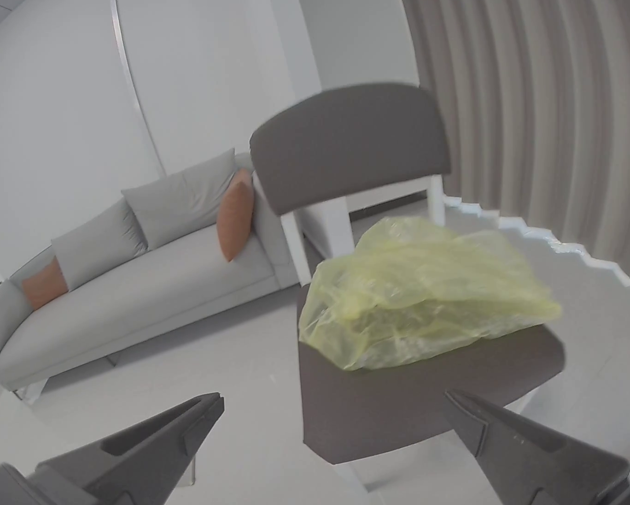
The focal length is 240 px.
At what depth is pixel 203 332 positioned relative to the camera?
3.990ft

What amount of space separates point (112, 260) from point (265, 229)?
1126 mm

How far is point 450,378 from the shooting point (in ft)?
0.871

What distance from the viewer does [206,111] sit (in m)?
1.410

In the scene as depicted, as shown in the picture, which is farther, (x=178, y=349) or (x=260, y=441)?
(x=178, y=349)

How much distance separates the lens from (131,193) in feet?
4.031

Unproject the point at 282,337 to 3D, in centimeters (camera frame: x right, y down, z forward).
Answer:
(-15.3, 39.1, 105.3)

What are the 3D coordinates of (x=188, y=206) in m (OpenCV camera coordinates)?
(-0.738, -0.279, 1.301)

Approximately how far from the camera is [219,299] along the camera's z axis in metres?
1.086

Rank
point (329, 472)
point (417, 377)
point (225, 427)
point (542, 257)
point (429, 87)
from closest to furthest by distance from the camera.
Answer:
point (417, 377) → point (329, 472) → point (225, 427) → point (542, 257) → point (429, 87)

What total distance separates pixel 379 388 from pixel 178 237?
145.7cm

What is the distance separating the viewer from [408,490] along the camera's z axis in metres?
0.401

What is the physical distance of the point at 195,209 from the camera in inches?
51.59

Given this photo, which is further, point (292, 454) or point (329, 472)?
point (292, 454)

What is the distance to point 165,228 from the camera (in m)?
1.308

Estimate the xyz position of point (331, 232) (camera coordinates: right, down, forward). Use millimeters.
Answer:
(80, -100, 1174)

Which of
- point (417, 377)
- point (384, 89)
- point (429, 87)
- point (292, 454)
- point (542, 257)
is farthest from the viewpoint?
point (429, 87)

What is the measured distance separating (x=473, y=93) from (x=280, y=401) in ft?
6.846

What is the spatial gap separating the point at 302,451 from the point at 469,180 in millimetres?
1979

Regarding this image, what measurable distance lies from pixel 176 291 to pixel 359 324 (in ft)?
3.209

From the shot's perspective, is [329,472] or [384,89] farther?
[329,472]

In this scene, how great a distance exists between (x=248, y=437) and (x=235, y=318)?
71.6 centimetres

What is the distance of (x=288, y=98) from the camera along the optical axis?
97.2 cm
